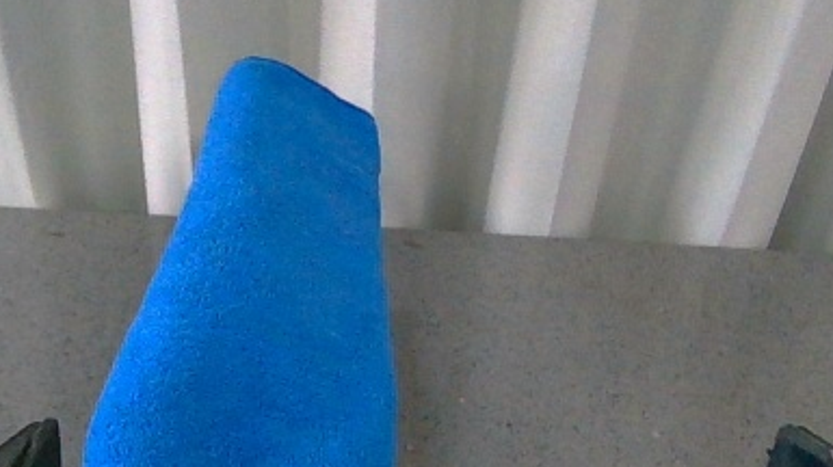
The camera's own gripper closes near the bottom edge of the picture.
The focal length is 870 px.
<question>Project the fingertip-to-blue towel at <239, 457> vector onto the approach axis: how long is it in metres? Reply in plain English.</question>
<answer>For the fingertips to be even with the blue towel at <239, 457>, the arm must advance 0.143 m.</answer>
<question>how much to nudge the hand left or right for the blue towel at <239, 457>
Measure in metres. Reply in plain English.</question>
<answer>The off-center distance of the blue towel at <239, 457> from the gripper centerline is 0.038 m to the left.</answer>
